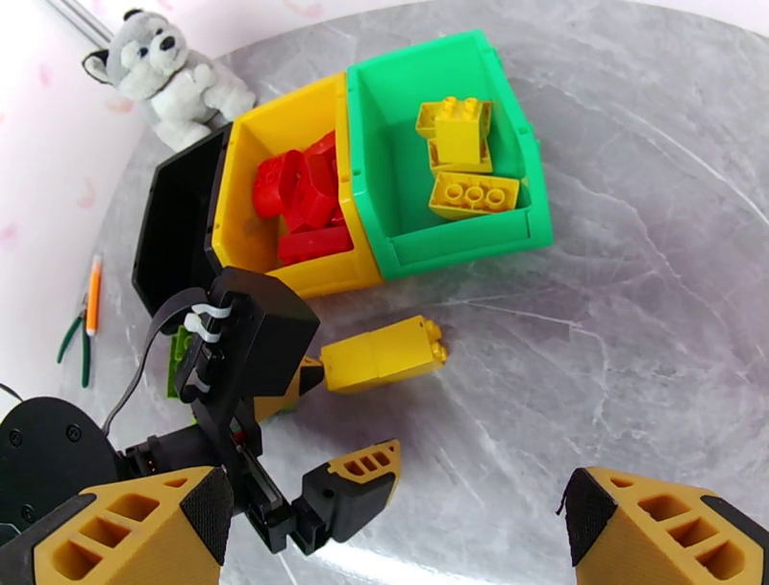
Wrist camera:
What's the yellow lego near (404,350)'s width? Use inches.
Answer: 1.5 in
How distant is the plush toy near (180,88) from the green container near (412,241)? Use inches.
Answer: 14.4 in
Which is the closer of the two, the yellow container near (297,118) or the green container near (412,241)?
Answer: The green container
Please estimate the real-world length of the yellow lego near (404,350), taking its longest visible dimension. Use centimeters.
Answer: 8.4 cm
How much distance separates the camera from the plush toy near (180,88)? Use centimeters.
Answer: 38.7 cm
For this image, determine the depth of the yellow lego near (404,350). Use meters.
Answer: 0.264 m
